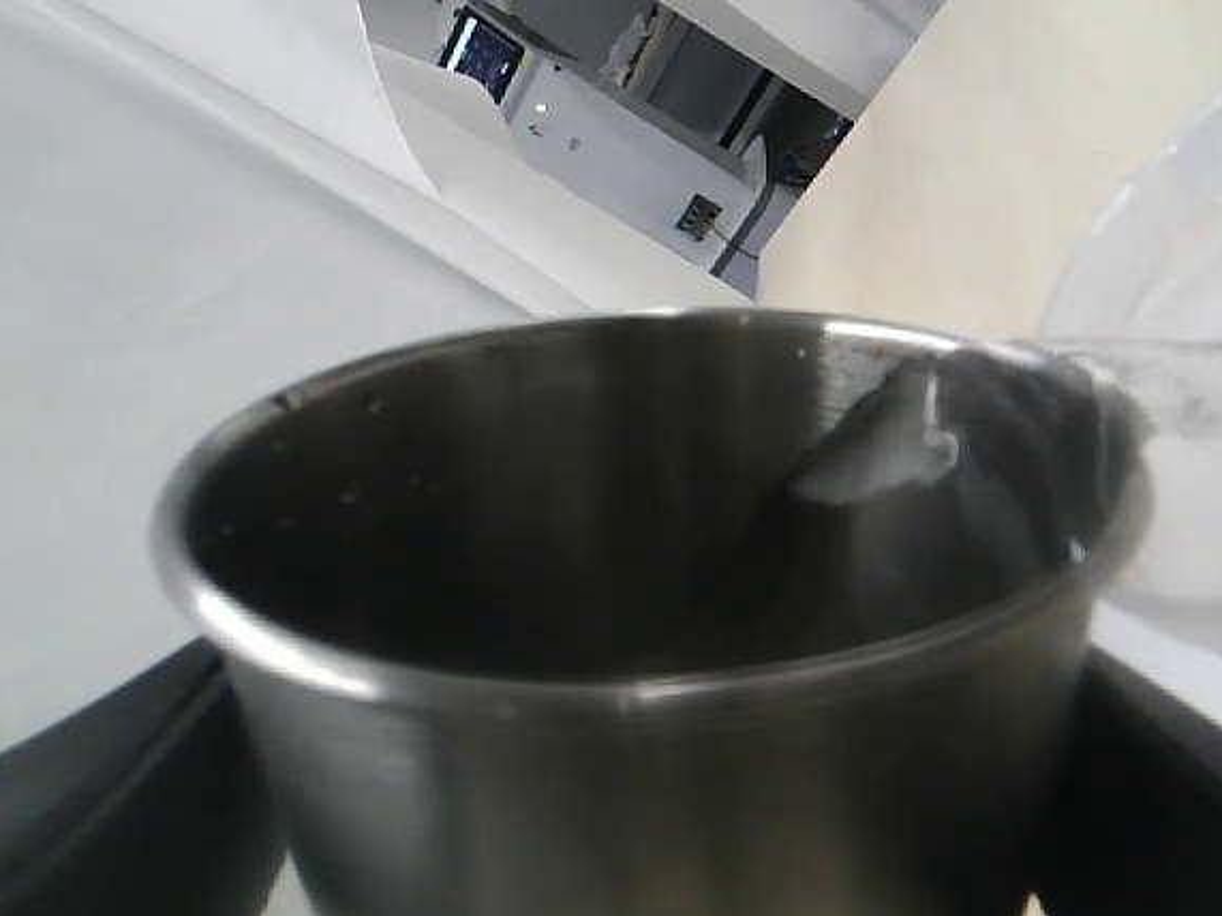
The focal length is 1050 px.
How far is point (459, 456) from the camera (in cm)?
13.9
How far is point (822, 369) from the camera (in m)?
0.137
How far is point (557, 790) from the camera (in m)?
0.069
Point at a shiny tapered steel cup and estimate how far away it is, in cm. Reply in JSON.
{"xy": [653, 640], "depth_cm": 15.6}
